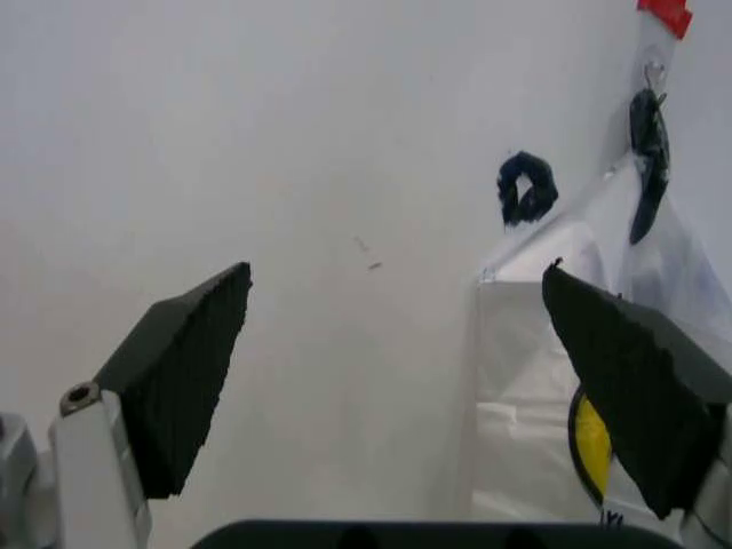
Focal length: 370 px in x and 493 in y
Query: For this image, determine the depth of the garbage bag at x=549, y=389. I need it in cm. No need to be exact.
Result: 32 cm
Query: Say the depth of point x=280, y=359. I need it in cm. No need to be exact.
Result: 34 cm
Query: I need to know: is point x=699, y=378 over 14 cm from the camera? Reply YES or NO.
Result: NO
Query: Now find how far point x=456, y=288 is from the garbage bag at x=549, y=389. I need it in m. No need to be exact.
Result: 0.10 m
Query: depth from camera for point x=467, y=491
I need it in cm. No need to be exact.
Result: 35 cm
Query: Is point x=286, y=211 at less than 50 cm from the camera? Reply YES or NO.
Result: YES
